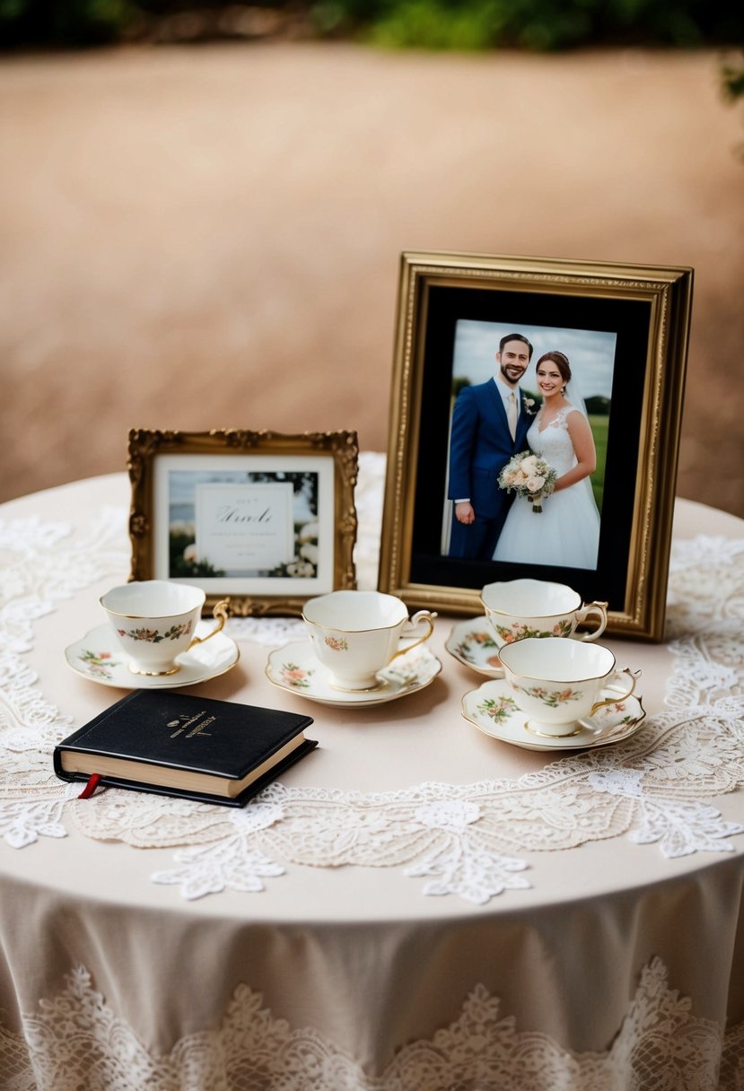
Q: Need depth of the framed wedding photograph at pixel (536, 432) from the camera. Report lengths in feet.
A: 4.8 ft
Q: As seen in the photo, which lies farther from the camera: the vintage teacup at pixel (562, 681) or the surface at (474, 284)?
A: the surface at (474, 284)
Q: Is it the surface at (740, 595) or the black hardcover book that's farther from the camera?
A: the surface at (740, 595)
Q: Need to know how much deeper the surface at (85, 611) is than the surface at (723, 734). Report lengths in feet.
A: 0.7 ft
